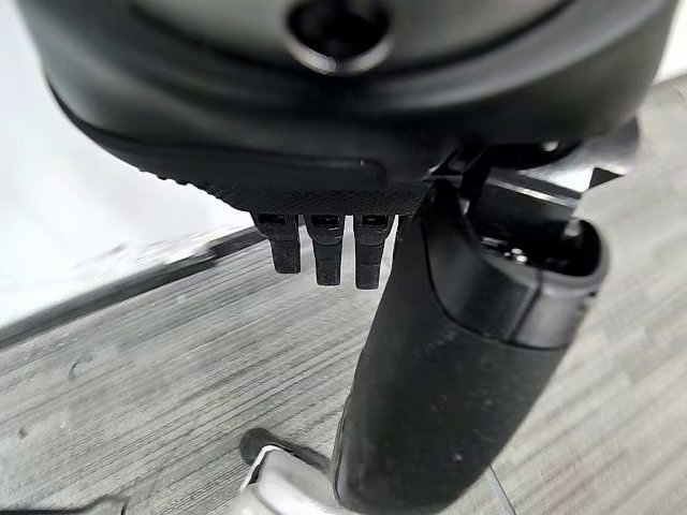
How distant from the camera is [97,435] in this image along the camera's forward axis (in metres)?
0.510

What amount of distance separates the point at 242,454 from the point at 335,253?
1.674ft

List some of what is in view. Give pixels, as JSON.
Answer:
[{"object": "floor", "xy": [162, 376]}]

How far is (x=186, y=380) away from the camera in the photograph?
1.766 feet

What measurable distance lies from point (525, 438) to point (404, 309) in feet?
2.179

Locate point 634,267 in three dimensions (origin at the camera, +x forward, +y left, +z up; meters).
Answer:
(0.720, -0.600, 0.006)

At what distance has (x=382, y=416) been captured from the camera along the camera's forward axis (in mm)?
75

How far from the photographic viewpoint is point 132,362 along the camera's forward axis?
20.99 inches

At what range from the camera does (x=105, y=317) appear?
537 mm

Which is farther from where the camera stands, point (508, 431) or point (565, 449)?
point (565, 449)

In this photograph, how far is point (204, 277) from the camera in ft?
1.854

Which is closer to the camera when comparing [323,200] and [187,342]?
[323,200]

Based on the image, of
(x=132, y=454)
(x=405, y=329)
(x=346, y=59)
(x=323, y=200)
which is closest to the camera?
(x=346, y=59)

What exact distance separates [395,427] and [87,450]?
2.163ft

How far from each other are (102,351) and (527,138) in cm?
67.0

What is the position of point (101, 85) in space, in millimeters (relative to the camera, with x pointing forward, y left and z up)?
(45, 36, 26)

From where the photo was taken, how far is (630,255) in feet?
2.373

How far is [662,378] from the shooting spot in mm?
674
